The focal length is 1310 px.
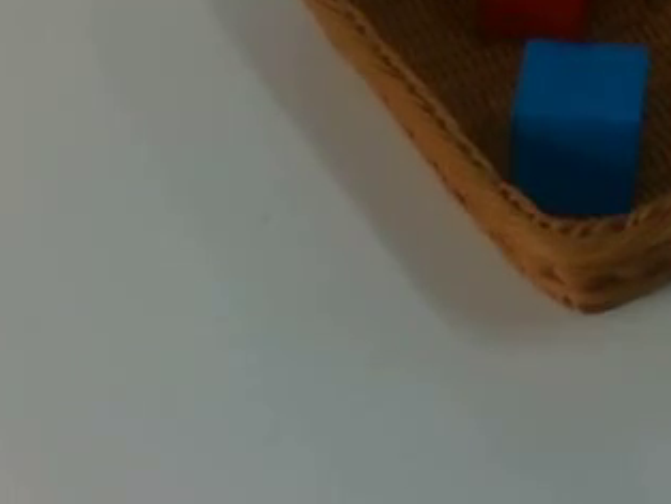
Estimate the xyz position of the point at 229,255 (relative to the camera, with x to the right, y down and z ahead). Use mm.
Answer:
(-44, 1, 545)

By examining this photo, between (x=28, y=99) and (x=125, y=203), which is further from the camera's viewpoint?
(x=28, y=99)

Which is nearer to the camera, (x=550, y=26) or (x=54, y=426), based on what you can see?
(x=54, y=426)

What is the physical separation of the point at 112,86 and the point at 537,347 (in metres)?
0.25

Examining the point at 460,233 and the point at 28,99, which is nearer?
the point at 460,233

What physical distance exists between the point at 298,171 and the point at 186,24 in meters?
0.12

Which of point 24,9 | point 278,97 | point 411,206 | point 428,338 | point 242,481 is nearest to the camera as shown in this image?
point 242,481

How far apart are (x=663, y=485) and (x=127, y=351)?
21.0 centimetres

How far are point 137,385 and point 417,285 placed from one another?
0.12 m

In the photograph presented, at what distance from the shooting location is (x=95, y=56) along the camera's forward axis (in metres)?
0.64

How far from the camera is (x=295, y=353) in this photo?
0.51 meters

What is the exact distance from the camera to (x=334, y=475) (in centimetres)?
46.5

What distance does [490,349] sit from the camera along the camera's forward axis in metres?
0.50

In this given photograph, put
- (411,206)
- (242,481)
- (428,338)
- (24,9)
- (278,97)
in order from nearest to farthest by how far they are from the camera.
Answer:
(242,481) < (428,338) < (411,206) < (278,97) < (24,9)

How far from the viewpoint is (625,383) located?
19.09 inches

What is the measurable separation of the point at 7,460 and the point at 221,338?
0.300 feet

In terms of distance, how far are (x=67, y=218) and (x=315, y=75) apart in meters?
0.14

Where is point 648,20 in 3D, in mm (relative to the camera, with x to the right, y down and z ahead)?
(147, -109, 619)

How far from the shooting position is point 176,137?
0.60 meters

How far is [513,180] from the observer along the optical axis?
0.52m

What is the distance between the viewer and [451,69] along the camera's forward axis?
605 millimetres

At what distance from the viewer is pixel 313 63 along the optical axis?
0.63 meters

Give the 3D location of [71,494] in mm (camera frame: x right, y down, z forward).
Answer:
(-94, 86, 467)
